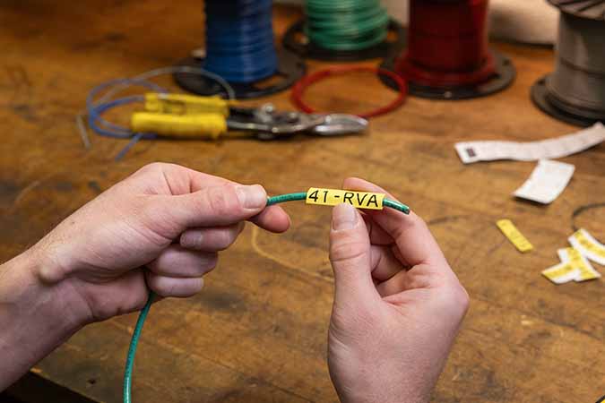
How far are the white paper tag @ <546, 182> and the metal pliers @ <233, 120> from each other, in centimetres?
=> 29.6 cm.
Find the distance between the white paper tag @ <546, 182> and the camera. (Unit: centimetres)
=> 98.8 cm.
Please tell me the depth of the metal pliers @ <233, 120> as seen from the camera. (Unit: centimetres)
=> 108.1 cm.
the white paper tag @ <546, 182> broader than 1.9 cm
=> Yes.
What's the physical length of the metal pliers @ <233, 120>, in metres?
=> 0.219 m.
